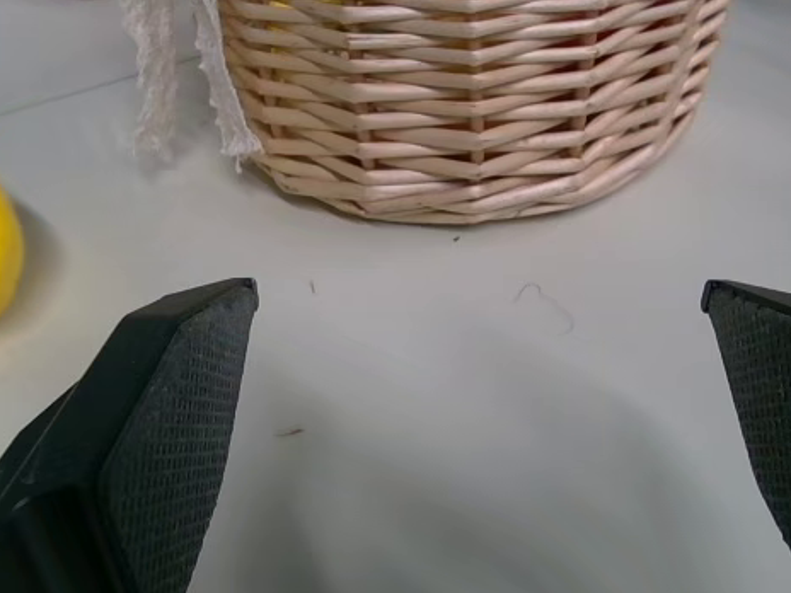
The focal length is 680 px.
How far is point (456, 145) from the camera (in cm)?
19.4
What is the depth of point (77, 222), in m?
0.22
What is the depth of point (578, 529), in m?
0.14
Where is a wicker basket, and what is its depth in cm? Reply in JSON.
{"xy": [473, 31], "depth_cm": 17.2}
